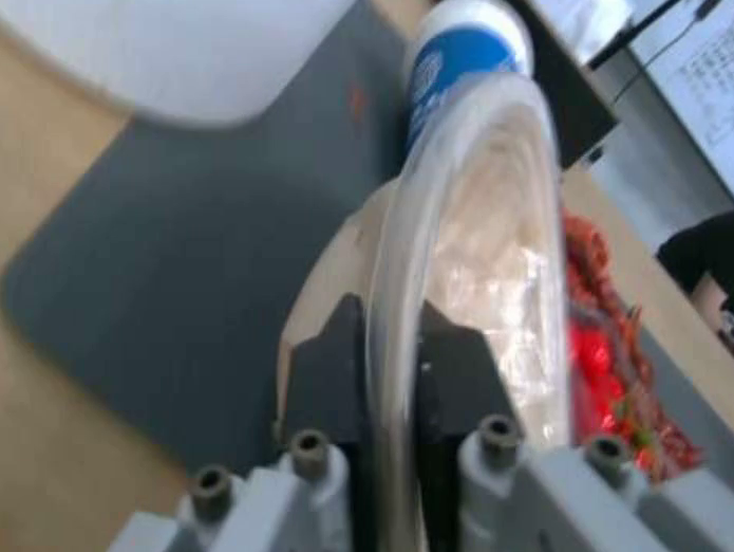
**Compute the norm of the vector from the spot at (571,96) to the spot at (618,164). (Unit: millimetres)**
That's roughly 2554 mm.

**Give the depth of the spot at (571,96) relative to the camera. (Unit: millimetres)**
The camera is 611 mm from the spot at (571,96).

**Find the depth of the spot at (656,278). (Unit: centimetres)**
Looks like 76.3 cm.

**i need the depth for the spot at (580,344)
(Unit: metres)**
0.364 m.

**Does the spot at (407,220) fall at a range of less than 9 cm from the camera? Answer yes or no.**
no

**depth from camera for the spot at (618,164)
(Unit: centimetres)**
Maybe 288.3 cm.

